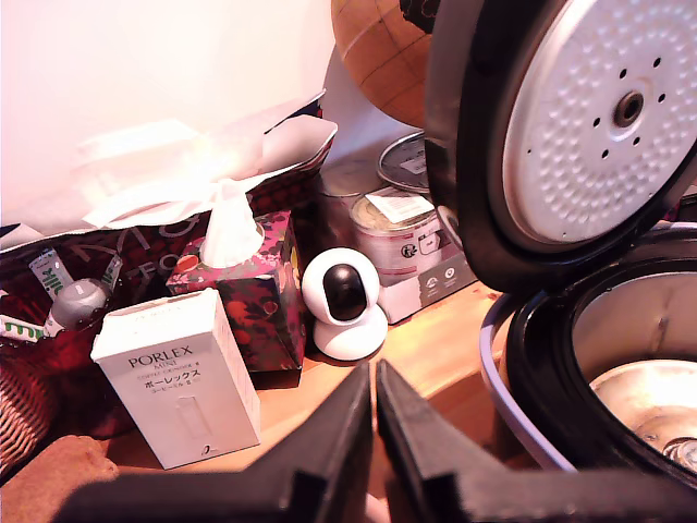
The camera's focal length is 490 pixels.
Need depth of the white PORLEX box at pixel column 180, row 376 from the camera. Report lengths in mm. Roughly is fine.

285 mm

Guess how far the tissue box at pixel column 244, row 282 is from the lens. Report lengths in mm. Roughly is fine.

310 mm

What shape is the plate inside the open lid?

Round, like a disc.

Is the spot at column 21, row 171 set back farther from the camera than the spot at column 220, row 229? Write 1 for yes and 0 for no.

1

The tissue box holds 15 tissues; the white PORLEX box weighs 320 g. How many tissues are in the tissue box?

The tissue box holds 15 tissues.

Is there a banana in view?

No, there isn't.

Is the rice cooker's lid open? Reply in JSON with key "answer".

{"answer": "yes"}

